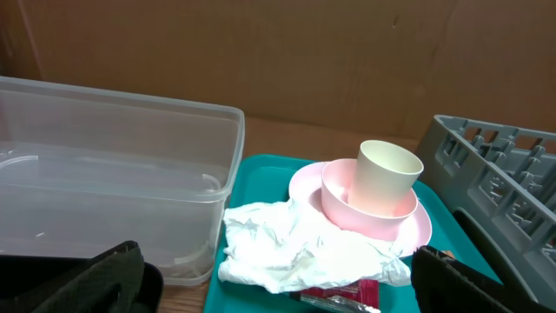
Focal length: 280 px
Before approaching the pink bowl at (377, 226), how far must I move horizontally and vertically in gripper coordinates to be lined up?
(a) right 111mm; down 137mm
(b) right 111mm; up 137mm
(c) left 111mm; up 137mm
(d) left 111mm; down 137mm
a

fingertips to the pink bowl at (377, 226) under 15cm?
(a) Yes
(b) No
b

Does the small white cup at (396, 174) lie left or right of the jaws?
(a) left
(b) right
b

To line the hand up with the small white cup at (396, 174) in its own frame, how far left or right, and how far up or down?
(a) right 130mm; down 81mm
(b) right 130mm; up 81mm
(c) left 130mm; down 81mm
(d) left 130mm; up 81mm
a

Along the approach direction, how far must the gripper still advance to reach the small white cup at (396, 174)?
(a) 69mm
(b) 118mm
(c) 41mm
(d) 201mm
d

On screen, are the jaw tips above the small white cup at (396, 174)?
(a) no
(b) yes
a

